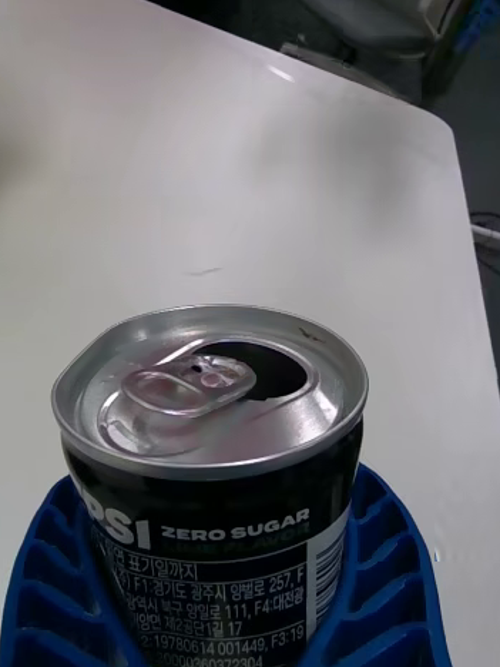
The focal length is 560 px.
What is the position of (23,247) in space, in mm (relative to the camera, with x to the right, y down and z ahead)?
(-159, -61, 383)

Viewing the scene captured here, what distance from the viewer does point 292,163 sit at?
0.566 m

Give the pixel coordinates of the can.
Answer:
(211, 404)

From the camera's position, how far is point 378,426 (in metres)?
0.384

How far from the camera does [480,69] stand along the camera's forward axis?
3.596 metres

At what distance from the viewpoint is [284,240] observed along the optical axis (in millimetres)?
481

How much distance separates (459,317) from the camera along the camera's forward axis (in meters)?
0.489

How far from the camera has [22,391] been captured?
317 millimetres

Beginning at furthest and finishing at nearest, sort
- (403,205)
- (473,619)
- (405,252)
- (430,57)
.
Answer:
(430,57) > (403,205) > (405,252) > (473,619)

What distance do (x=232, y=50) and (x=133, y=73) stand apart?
0.581 feet

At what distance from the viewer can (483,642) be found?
1.028ft

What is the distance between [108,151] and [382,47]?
6.776 ft

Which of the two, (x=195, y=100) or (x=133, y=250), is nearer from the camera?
(x=133, y=250)

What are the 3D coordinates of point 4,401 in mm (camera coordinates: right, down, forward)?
(-137, 38, 310)

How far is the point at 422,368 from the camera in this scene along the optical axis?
17.09 inches

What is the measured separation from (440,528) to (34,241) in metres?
0.326

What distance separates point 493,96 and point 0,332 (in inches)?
144.93

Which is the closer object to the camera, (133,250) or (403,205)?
(133,250)
